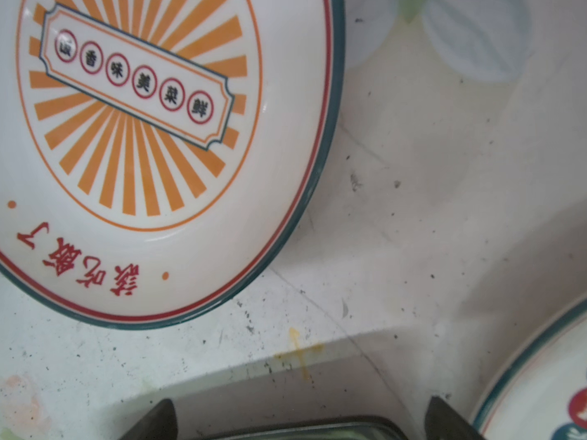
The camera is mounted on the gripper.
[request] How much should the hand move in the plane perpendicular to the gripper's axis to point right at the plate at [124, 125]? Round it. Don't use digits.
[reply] left by eight centimetres; up by eight centimetres
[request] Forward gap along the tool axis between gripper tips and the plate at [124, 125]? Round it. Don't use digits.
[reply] eight centimetres
